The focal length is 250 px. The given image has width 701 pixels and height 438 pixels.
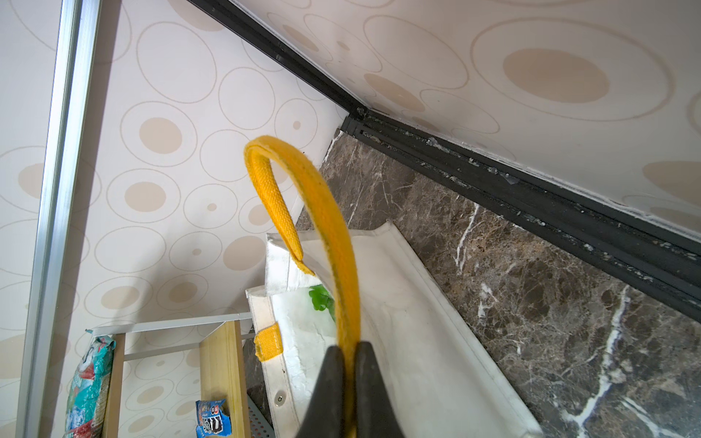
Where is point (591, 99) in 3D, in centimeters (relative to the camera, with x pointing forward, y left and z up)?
(14.6, -14.4, 6.6)

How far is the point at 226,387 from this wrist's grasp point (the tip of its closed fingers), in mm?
508

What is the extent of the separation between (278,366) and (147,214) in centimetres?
36.7

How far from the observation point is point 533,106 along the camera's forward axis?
0.632 feet

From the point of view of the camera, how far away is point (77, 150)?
1.120 ft

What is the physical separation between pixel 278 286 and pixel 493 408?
0.29 metres

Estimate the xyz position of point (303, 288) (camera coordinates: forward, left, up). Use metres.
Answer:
(0.370, 0.070, -0.101)

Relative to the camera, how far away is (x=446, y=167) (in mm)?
417

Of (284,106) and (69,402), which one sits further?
(284,106)

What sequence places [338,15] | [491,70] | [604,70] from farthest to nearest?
[338,15] → [491,70] → [604,70]

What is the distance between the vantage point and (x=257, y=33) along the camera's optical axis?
1.316 feet

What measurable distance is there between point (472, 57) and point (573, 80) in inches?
2.45

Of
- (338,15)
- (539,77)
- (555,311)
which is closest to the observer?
(539,77)

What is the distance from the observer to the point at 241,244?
618 mm

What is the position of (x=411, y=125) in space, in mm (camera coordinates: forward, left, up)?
(511, -127, 180)

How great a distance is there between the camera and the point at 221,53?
0.41 metres

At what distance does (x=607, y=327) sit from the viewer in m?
0.26

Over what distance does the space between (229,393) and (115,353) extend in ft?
0.65

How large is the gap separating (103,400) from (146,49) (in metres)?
0.46

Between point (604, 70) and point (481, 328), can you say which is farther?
point (481, 328)

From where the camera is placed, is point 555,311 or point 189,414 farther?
point 189,414

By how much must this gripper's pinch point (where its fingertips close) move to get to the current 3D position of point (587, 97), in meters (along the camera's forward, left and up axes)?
(0.052, -0.143, 0.118)

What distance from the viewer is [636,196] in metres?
0.25

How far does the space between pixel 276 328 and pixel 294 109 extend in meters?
0.41

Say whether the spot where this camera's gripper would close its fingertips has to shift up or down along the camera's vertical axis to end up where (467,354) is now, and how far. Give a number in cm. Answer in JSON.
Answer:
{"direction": "down", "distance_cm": 11.4}

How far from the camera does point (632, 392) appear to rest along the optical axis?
0.790 feet

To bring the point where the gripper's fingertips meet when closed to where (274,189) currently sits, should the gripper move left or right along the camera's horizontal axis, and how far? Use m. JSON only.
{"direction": "left", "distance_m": 0.041}
